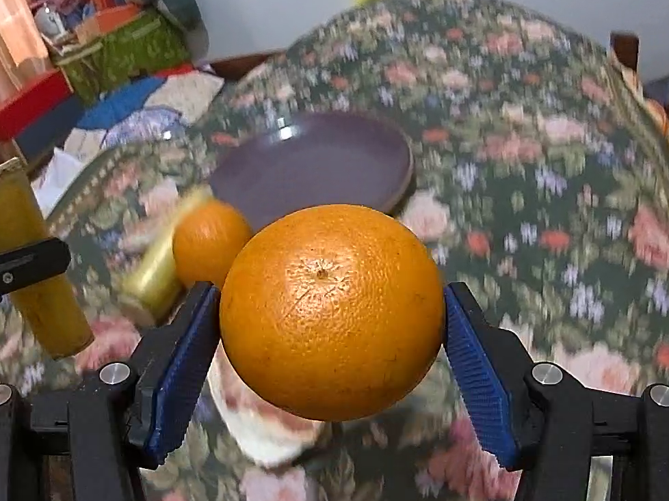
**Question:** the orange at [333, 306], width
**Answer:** 56 mm

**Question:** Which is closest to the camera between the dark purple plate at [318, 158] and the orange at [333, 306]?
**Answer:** The orange

